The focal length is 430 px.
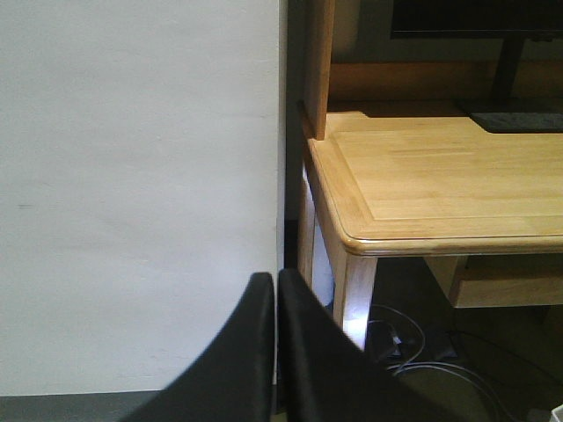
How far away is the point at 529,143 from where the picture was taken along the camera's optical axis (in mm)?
723

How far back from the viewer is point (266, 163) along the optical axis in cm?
75.4

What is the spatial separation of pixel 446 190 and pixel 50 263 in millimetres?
709

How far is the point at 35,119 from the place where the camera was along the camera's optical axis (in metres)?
0.70

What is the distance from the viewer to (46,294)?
2.825ft

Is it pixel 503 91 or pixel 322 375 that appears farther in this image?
pixel 503 91

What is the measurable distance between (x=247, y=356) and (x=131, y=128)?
0.69 m

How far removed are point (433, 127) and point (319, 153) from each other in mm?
241

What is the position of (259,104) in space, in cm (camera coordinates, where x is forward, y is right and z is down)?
(70.2, -1.9, -14.3)

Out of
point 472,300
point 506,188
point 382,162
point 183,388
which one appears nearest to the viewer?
point 183,388

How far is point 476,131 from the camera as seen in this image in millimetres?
773

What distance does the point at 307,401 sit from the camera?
0.205 feet

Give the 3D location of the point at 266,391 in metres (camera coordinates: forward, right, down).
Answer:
(0.066, -0.001, 0.030)

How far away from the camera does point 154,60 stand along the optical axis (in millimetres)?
662

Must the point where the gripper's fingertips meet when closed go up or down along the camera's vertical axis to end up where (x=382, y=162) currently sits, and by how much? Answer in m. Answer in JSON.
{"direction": "up", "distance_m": 0.076}

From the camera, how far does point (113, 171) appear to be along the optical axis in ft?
2.45

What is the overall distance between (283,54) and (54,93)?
360 millimetres

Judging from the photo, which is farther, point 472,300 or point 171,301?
point 171,301

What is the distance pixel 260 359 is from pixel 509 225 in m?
0.52

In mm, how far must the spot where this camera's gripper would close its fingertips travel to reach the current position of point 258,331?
35

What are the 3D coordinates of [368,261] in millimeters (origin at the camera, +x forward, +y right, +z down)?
(521, 116, 83)

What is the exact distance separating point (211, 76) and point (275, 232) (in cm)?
31.3

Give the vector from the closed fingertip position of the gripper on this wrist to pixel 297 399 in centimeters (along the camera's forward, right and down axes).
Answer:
(-5.1, 0.4, 0.3)

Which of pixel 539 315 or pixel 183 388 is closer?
pixel 183 388

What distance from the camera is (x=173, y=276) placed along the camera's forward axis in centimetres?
85.9

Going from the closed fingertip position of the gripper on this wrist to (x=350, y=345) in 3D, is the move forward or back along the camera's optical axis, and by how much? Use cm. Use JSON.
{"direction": "back", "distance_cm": 4.0}

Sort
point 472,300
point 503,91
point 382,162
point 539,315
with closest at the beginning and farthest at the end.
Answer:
point 472,300
point 382,162
point 503,91
point 539,315
